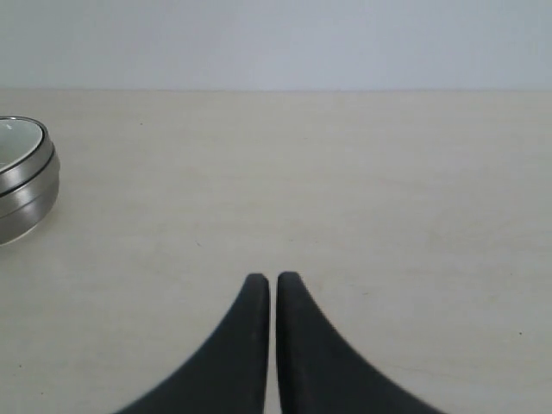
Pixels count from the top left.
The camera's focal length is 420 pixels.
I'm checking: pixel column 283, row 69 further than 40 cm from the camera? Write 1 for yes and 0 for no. 1
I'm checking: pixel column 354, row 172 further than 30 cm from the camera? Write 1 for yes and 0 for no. 1
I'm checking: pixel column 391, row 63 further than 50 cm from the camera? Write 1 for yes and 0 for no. 1
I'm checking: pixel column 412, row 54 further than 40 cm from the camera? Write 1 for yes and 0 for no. 1
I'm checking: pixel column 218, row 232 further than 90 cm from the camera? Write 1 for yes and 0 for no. 0
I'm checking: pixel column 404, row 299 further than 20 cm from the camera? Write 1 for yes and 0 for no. 1
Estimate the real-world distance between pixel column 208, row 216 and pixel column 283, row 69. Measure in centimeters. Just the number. 32.0
